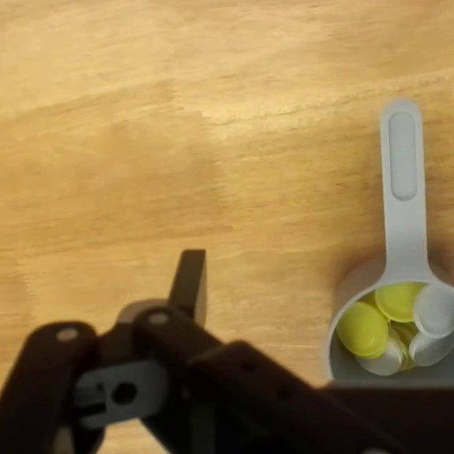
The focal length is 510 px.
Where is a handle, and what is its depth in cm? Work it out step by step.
Position in the image: (402, 118)
Endpoints: (400, 99), (407, 266)
Apparent size = √((407 - 400)² + (266 - 99)²) = 167 px
Physical size ≈ 7.9 cm
Depth = focal length · physical size / apparent size = 510 · 7.9 / 167 = 24.1 cm
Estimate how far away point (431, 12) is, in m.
0.273
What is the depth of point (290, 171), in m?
0.307
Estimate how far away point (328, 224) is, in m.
0.311
